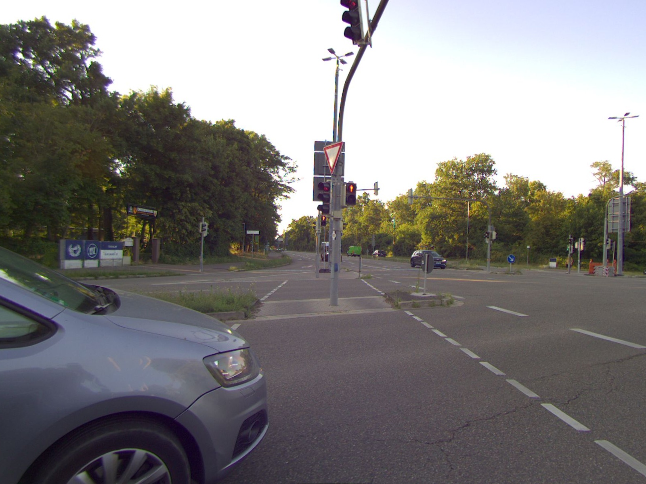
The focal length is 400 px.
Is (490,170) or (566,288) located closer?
(566,288)

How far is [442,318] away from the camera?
8.14 m

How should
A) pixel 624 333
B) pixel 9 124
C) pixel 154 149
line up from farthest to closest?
pixel 154 149 > pixel 9 124 > pixel 624 333

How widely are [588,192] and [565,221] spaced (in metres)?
14.1

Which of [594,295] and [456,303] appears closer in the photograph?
[456,303]

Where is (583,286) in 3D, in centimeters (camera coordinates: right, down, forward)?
(1095, 179, 1637)

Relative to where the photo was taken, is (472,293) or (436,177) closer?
(472,293)

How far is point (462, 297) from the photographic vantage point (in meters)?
11.6

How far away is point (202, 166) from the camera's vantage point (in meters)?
33.8

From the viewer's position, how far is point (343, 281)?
16323 millimetres

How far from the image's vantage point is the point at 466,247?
6866 centimetres

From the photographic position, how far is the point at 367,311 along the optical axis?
884 centimetres

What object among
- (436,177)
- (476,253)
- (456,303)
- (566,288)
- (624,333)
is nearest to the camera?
(624,333)

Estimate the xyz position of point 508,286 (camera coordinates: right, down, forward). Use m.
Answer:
(7.47, 1.71, 15.78)

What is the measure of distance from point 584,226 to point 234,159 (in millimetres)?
47006

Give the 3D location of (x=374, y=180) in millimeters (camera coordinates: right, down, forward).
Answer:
(3622, -4091, 27401)

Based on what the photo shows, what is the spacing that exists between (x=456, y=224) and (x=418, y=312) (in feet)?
216

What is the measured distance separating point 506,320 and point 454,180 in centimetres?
6749

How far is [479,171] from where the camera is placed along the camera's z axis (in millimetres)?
76566

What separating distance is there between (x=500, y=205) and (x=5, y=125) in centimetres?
6979

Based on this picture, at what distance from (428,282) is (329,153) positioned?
8943 mm

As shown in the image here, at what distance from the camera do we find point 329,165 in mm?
10018

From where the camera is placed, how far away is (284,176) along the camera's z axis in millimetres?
64381
